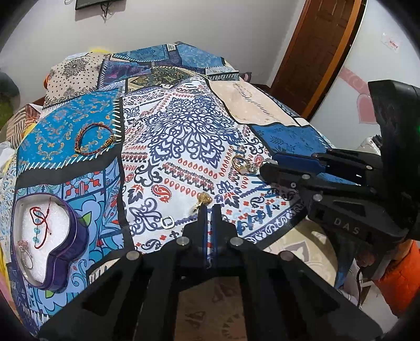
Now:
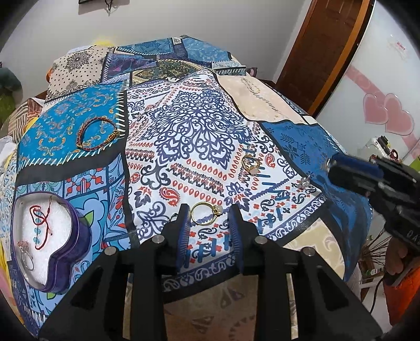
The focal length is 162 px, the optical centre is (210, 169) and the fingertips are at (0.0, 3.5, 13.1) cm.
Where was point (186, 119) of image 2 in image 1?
[178, 123]
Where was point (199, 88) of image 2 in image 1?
[191, 94]
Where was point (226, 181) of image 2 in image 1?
[216, 179]
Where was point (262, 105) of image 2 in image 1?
[253, 109]
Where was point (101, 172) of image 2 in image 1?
[99, 175]
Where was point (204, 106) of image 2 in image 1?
[195, 111]
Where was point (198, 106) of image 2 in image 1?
[189, 111]
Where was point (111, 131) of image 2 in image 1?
[108, 136]
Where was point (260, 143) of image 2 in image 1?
[250, 145]
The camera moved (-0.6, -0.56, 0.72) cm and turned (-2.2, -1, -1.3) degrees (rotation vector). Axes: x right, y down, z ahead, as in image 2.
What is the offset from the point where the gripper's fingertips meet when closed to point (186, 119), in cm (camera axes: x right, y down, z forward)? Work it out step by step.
Same point in image 1: (178, 123)
Lens distortion: small
Corrected for the turn = (178, 123) rotated by (2.2, 1, 1.3) degrees = (182, 116)
Disparity in x = 182 - 186 = -4 px, too small to triangulate
Depth by eye: about 16.6 cm
Right of the camera: about -2.6 cm
Down from the camera: about -5.4 cm
From the fingertips = (right, down, depth) - fingertips = (-2.6, -5.4, 16.6) - (0.0, 3.5, 13.1) = (-2.6, -8.9, 3.5) cm
Is that point where the fingertips would close? no
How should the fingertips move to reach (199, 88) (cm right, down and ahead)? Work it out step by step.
Same point in image 1: (191, 94)
Lens distortion: small
Corrected for the turn = (191, 94) rotated by (2.2, 1, 1.3) degrees = (195, 86)
Disparity in x = 195 - 199 = -4 px, too small to triangulate
Depth by eye: about 21.9 cm
Right of the camera: about -1.7 cm
Down from the camera: about -12.1 cm
From the fingertips = (right, down, depth) - fingertips = (-1.7, -12.1, 21.9) - (0.0, 3.5, 13.1) = (-1.7, -15.6, 8.8) cm
Is that point where the fingertips would close? no
